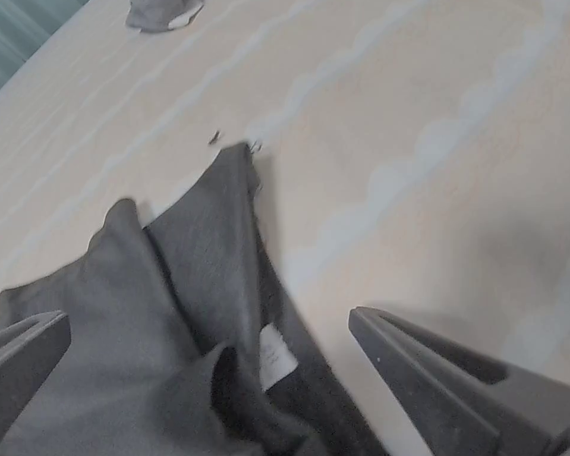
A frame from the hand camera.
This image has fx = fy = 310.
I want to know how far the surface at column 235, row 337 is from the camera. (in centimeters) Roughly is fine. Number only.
11

